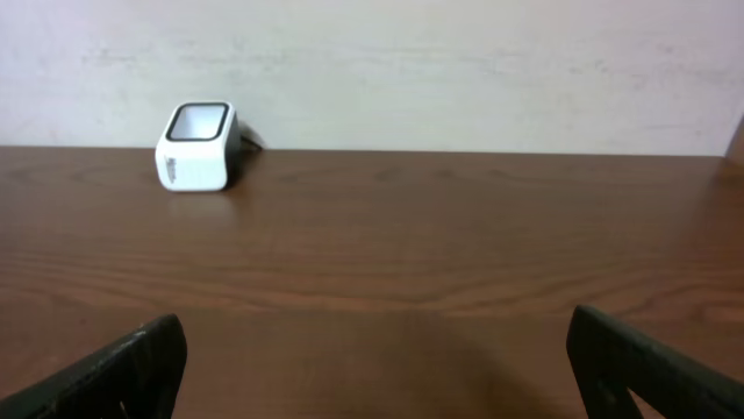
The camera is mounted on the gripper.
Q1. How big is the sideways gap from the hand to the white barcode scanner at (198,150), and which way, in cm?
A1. left: 21.4 centimetres

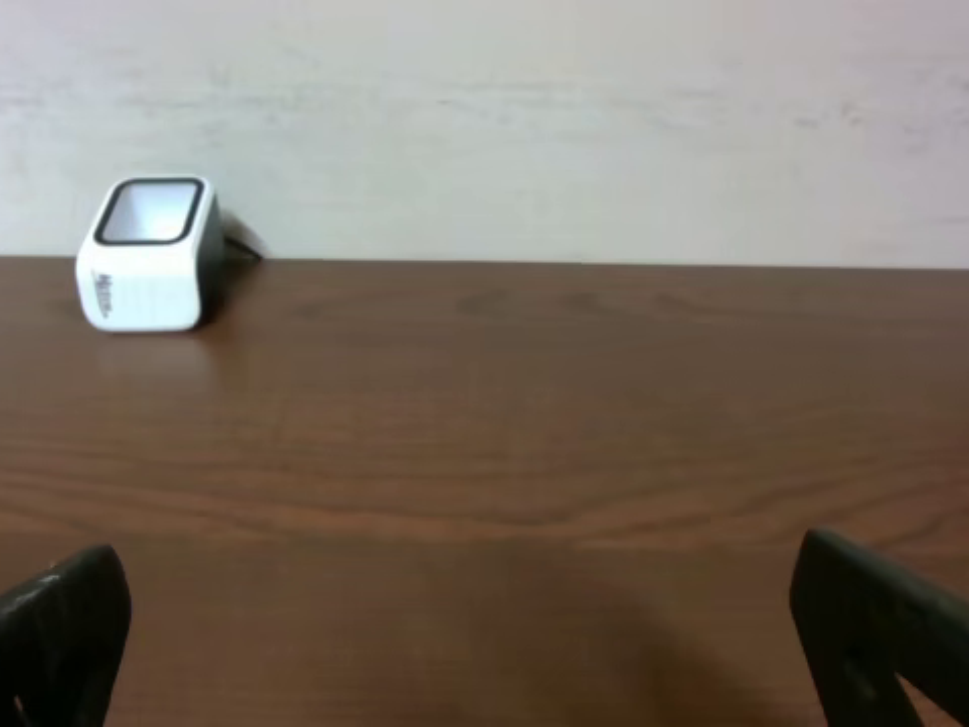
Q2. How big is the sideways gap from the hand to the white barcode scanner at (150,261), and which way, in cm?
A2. left: 21.4 centimetres

